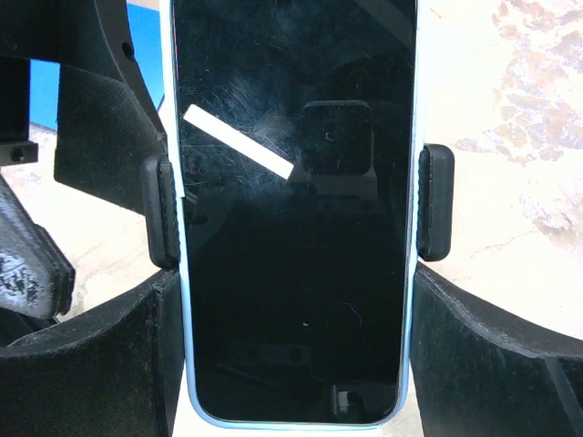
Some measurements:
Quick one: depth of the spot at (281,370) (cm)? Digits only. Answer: 13.0
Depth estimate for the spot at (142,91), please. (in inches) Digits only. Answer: 6.4
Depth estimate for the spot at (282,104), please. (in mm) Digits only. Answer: 115
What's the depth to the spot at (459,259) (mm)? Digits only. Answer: 334
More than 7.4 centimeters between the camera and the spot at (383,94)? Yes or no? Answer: Yes.
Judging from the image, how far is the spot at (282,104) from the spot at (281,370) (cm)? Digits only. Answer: 8.5
